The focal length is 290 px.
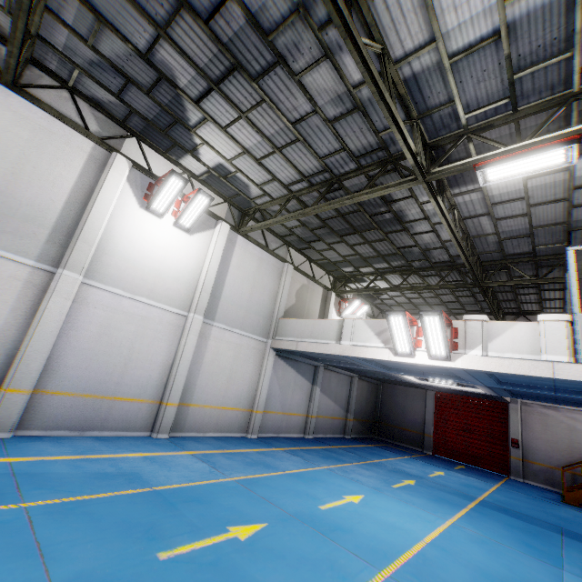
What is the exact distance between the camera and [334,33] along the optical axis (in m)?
5.80

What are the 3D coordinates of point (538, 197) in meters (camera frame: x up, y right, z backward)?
(2.82, 7.50, -8.80)

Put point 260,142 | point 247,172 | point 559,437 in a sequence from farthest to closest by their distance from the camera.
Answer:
1. point 559,437
2. point 247,172
3. point 260,142

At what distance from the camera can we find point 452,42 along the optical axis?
5.56m

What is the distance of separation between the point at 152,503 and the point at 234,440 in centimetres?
623

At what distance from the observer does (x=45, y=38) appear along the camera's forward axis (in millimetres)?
7098

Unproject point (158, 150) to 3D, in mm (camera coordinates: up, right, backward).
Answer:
(4843, -4561, -10031)

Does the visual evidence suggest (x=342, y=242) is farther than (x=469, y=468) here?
No

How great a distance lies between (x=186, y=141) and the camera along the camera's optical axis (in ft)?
31.1

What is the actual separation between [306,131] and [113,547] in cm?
941

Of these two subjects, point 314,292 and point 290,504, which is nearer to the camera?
point 290,504

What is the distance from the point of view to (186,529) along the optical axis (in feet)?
15.1

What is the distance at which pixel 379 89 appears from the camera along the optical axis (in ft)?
18.1

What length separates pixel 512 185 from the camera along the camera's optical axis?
8570 mm

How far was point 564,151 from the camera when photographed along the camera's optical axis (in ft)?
18.3

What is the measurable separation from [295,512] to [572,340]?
7.85m

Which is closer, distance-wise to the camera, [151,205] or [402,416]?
[151,205]

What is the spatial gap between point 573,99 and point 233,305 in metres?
11.1

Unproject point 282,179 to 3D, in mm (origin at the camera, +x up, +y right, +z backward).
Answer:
(3957, -307, -10336)

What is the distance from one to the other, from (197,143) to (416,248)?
9.80 metres

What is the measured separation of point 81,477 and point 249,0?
382 inches

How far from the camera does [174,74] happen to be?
24.0 feet

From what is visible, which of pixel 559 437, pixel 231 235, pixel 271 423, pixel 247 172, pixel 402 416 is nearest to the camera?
pixel 247 172
